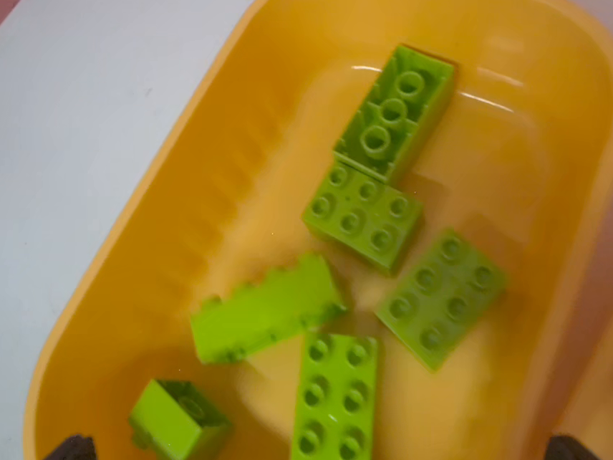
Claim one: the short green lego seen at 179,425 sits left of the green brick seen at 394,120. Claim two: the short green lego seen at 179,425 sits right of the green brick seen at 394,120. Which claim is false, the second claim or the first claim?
The second claim.
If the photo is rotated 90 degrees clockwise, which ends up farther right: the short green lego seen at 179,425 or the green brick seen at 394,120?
The green brick.
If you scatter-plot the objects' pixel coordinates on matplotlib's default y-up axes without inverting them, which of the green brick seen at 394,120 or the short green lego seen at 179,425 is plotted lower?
The green brick.
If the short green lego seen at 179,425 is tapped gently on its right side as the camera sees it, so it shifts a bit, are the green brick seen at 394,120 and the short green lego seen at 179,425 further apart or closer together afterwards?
Further apart.
